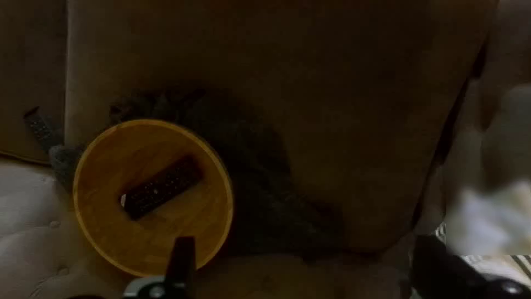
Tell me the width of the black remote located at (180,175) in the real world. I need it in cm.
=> 5.4 cm
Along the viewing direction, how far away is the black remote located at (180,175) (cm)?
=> 76.4 cm
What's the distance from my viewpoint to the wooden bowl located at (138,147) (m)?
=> 0.756 m
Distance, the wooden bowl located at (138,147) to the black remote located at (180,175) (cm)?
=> 9.4 cm
